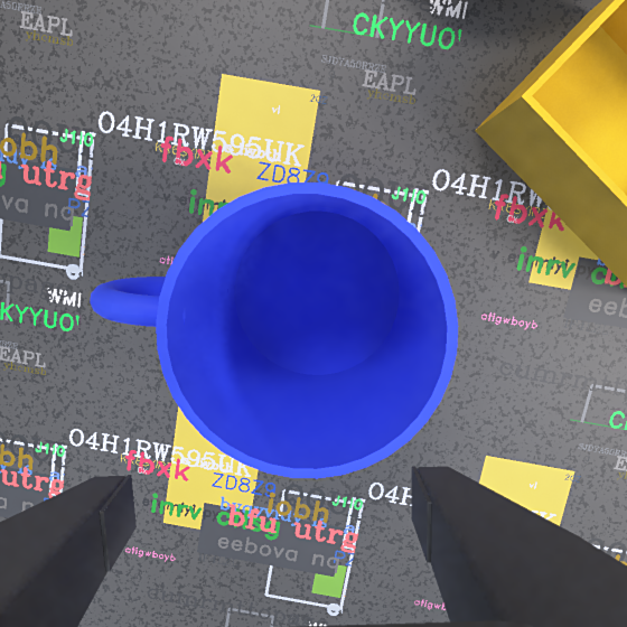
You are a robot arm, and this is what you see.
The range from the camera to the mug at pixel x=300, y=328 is 23 cm.
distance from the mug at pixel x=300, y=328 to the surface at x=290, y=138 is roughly 9 cm
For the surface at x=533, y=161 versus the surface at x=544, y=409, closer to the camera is the surface at x=533, y=161.
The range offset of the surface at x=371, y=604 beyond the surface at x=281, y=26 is 4 cm.
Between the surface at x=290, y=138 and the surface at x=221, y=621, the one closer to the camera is the surface at x=290, y=138.
